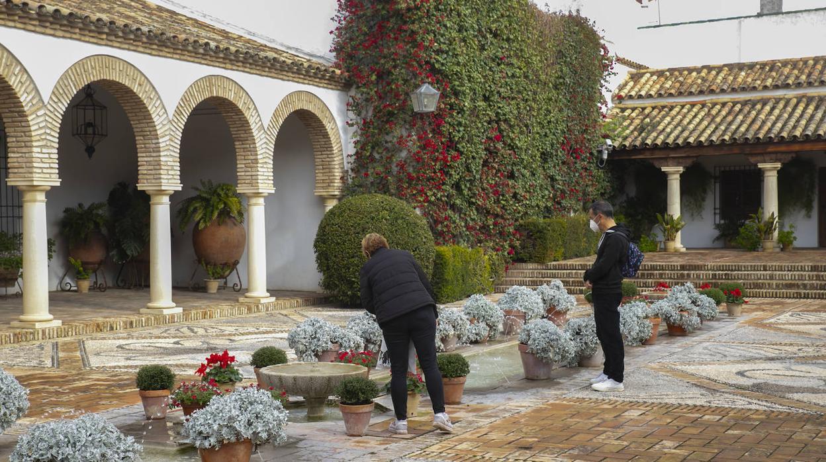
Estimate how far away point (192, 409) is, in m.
6.42
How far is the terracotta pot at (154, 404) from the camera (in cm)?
678.9
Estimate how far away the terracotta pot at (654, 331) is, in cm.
1102.3
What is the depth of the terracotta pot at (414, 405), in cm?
691.0
